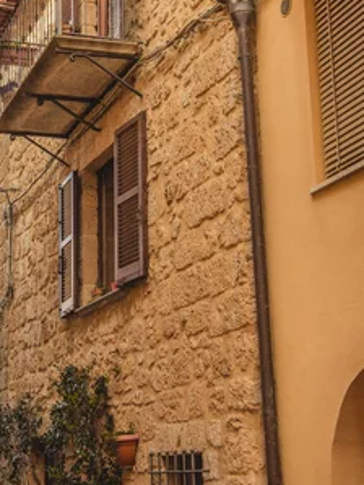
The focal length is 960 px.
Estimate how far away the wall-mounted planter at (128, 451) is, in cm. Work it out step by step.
Endpoints: (127, 433), (127, 469)
True size ≈ 27.4 cm
Apparent size = 469 − 433 = 36 px
Depth = focal length × true size ÷ apparent size = 960 × 27.4 ÷ 36 = 730.7 cm
